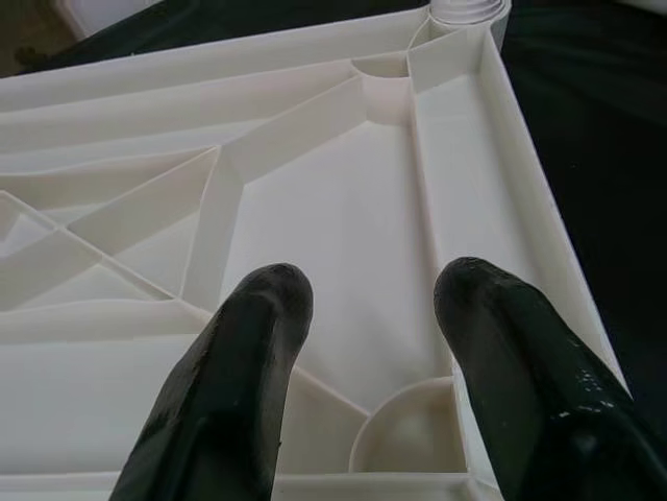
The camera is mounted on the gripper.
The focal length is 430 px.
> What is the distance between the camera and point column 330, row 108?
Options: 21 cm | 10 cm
21 cm
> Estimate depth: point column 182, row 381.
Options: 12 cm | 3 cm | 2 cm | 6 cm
6 cm
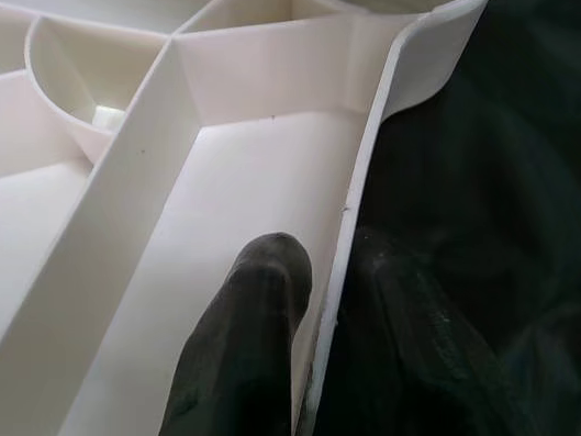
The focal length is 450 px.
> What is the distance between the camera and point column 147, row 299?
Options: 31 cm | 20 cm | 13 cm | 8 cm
13 cm
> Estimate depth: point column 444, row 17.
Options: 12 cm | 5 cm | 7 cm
12 cm
